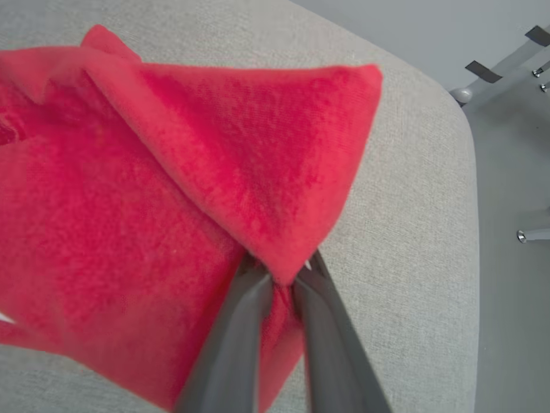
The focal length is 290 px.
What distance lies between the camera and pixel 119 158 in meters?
0.117

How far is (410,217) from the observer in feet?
0.848

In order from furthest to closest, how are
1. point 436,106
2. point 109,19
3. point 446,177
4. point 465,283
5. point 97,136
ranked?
point 436,106 > point 446,177 > point 465,283 > point 109,19 > point 97,136

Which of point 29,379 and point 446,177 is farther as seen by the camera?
point 446,177

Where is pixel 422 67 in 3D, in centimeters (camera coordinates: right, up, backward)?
(27.6, 26.0, -53.6)

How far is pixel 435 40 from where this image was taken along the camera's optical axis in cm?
48.5

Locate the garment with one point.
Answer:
(129,199)

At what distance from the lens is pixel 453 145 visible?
0.316 m

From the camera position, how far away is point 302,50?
27.2cm

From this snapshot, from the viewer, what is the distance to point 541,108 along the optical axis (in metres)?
1.226

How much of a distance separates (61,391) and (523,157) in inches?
58.39

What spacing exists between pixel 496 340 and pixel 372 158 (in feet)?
3.040

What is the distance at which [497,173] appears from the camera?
104.6 cm

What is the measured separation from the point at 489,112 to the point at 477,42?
81.8 centimetres

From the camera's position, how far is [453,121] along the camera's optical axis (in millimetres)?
334

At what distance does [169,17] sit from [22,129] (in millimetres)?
160

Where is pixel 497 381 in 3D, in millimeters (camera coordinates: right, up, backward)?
(628, -493, -798)

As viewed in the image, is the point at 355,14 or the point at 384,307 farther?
the point at 355,14
